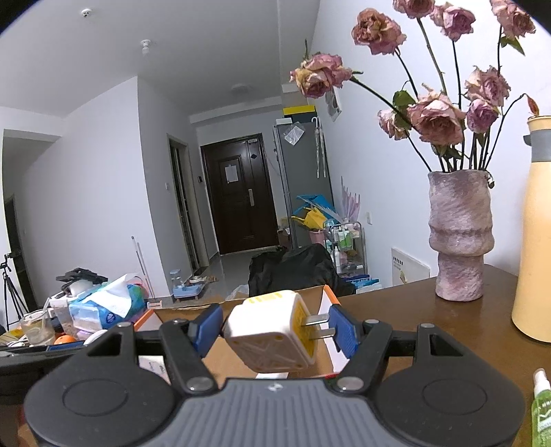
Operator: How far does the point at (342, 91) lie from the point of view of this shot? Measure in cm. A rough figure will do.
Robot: 163
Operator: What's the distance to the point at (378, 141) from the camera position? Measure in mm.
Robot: 1276
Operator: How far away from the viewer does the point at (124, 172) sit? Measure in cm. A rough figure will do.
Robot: 235
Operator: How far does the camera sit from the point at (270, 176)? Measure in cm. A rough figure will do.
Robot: 449
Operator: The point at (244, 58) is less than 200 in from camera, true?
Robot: Yes
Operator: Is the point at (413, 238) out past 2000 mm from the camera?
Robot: No
